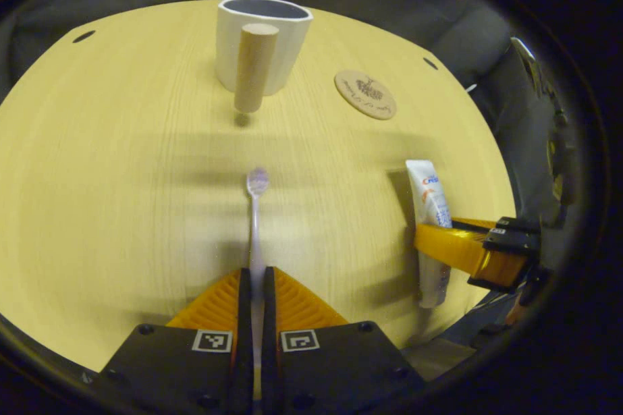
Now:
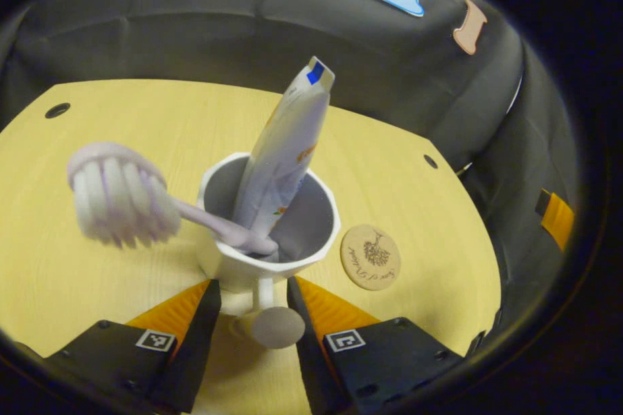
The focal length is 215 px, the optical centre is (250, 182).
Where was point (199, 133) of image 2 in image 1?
[212, 25]
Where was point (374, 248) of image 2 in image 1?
[366, 86]
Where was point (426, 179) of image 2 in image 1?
[426, 71]
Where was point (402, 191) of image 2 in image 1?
[397, 70]
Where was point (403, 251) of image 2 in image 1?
[400, 104]
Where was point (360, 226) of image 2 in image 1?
[353, 71]
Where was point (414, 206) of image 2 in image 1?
[409, 83]
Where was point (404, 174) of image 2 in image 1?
[400, 62]
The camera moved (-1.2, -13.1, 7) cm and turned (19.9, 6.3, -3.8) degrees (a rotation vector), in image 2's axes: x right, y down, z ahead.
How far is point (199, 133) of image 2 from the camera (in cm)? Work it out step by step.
Match in image 1: (212, 25)
Lens distortion: too large to triangulate
Depth by eye: about 30.5 cm
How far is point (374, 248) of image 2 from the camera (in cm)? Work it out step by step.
Match in image 1: (366, 86)
Lens distortion: too large to triangulate
Depth by eye: about 22.0 cm
